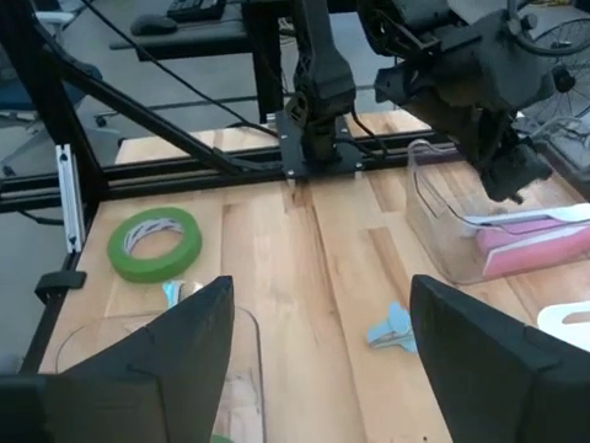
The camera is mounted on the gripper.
### What's the distance to the spot at pixel 146,170 from the camera position?
65.8 centimetres

### Figure out the depth difference between the spot at pixel 298,209 and the closer spot at pixel 440,119
18.3 centimetres

### How far are the spot at pixel 298,209 and the spot at pixel 371,215 from each other?
10.8 centimetres

### Report the depth value at the spot at pixel 371,215.
57.5 centimetres

### Find the distance between the spot at pixel 531,97 and the camera.
33.4 centimetres

### depth of the spot at pixel 393,74
41.0 centimetres

### The spot at pixel 27,76 — depth?
48.7 centimetres

